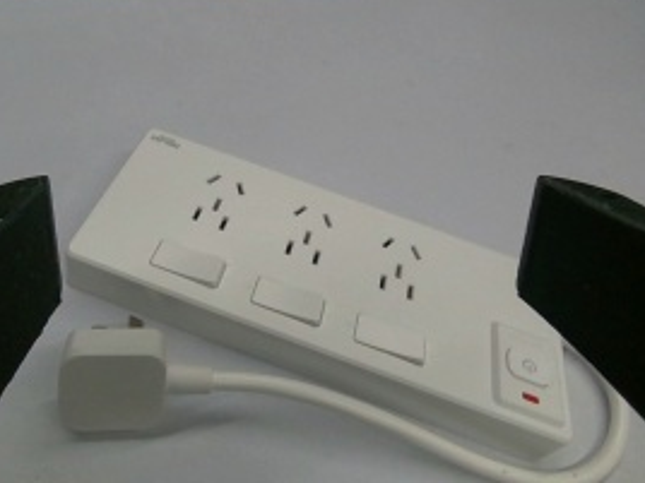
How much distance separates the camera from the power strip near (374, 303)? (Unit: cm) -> 22 centimetres.
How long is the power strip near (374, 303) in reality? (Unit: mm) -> 210 millimetres.
